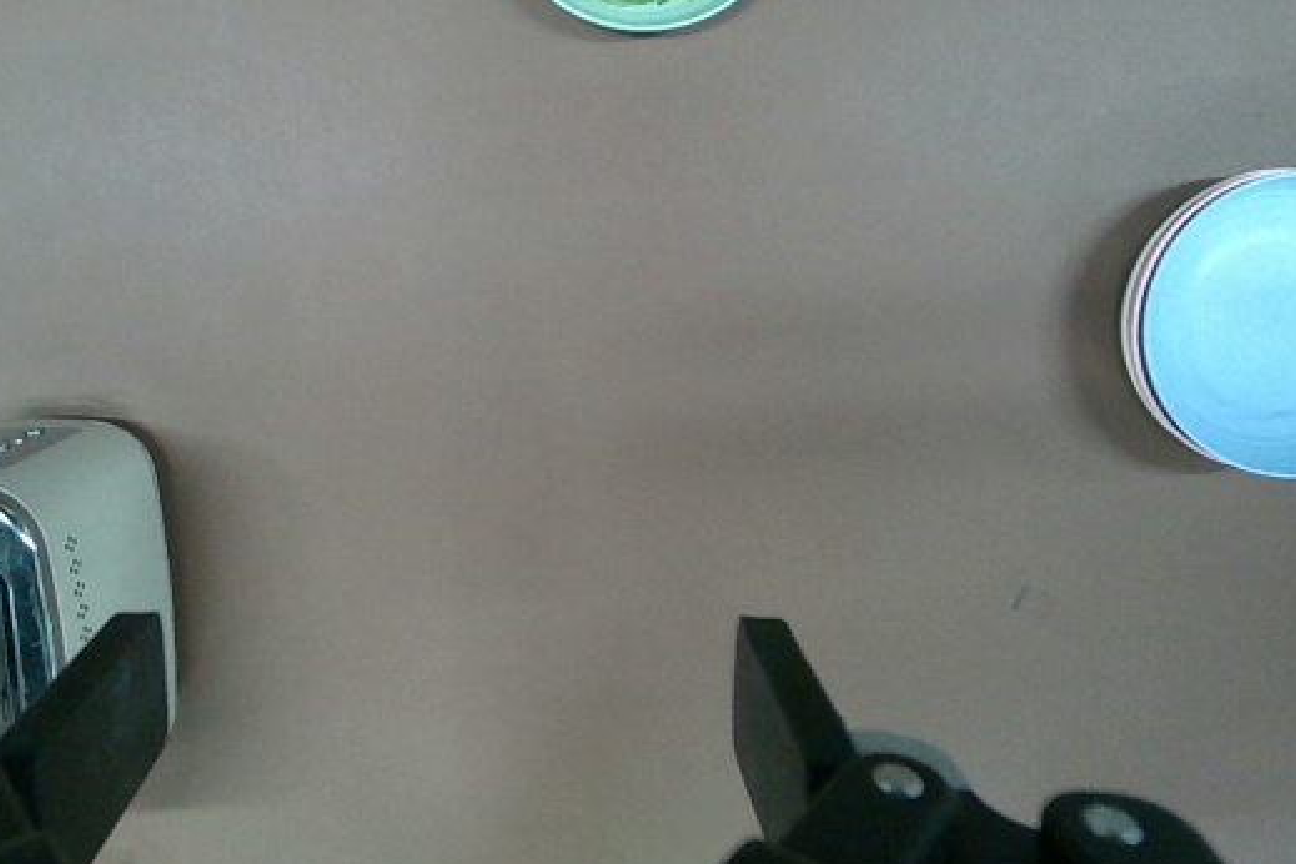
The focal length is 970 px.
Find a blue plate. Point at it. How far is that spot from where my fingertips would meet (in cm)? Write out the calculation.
Where the fingertips would meet: at (449, 676), depth ~ 16.4 cm
Blue plate: at (1239, 328), depth ~ 64.1 cm
Forward = object depth - fingertip depth = 64.1 - 16.4 = 47.7 cm
Right of the fingertips ~ 49.9 cm
Down from the fingertips ~ -5.0 cm
Straight-line distance = sqrt(forward**2 + right**2 + down**2) = sqrt(47.7**2 + 49.9**2 + (-5.0)**2) = 69.2 cm
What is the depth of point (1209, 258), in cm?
63.6
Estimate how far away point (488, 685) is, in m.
0.696
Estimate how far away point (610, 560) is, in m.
0.684
